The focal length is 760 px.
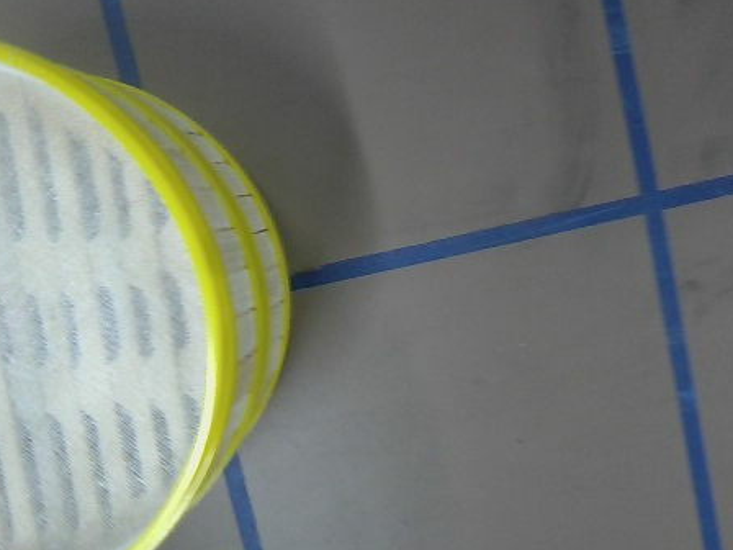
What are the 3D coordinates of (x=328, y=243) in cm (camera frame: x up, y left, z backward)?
(1.6, 2.0, -39.6)

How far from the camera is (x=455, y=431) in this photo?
403 mm

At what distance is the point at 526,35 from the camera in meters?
0.379

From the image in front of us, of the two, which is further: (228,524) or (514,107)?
(228,524)

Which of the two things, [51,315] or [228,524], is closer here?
[51,315]

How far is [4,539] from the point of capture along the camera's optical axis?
327mm

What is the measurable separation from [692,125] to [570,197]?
0.073m

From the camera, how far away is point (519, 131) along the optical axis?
38.4 centimetres

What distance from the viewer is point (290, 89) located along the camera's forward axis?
38.9 cm

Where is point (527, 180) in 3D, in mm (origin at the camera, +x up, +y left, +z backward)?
(49, -83, -387)

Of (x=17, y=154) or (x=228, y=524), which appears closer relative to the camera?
(x=17, y=154)

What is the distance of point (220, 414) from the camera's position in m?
0.269

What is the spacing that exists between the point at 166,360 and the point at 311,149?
13.8 cm

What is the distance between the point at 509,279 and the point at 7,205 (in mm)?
232

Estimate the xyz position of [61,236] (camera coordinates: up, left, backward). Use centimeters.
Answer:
(1.5, 11.9, -30.9)

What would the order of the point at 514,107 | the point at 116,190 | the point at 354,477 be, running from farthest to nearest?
the point at 354,477, the point at 514,107, the point at 116,190

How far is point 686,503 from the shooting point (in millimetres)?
400

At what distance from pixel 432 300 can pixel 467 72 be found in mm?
117

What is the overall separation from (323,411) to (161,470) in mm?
114

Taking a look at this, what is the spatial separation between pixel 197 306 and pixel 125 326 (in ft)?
0.128

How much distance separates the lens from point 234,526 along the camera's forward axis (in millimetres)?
416

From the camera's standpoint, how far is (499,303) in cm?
39.4

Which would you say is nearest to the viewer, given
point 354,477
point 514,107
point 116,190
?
point 116,190
